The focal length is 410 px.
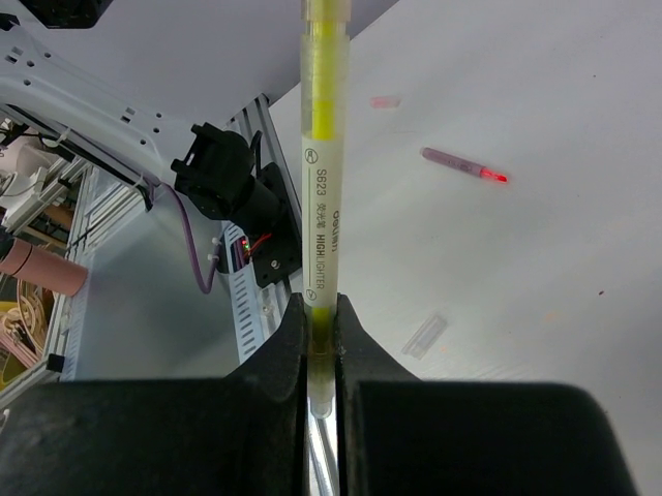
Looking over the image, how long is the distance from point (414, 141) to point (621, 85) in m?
0.20

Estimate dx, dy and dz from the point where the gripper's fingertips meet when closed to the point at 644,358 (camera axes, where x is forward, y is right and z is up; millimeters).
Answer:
(112, 208, -51)

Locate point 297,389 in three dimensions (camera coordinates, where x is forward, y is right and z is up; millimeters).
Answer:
(71, -6, -25)

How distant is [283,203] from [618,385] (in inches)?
15.56

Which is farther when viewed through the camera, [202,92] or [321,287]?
[202,92]

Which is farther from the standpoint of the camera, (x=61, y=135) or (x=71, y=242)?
(x=71, y=242)

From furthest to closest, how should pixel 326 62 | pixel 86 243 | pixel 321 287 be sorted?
1. pixel 86 243
2. pixel 321 287
3. pixel 326 62

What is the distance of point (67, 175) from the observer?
112.6 centimetres

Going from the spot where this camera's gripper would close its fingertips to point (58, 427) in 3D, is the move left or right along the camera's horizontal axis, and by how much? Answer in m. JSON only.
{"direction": "left", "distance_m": 0.020}

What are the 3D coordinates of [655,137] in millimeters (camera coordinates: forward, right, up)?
(320, 261, 89)

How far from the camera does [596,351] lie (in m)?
0.28

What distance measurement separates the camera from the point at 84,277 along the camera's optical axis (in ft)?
2.59

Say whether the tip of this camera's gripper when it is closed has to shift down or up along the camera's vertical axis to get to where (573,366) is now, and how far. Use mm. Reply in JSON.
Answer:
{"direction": "down", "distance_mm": 62}

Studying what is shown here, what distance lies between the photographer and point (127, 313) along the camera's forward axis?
0.65 meters

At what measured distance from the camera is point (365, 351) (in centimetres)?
9.4

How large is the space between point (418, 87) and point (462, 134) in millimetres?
115

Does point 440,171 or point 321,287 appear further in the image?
point 440,171

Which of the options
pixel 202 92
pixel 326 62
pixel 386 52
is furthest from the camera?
pixel 202 92

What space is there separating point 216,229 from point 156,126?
0.22m

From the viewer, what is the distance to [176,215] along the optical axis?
70.6 cm

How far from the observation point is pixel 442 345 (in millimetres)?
341

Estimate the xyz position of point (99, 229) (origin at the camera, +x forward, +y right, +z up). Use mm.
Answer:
(872, -498, 41)

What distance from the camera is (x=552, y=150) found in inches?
14.35

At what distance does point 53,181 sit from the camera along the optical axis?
115.0 centimetres

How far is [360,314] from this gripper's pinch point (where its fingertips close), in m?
0.26

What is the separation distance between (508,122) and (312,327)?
1.245 ft

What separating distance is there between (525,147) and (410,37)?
0.921 ft
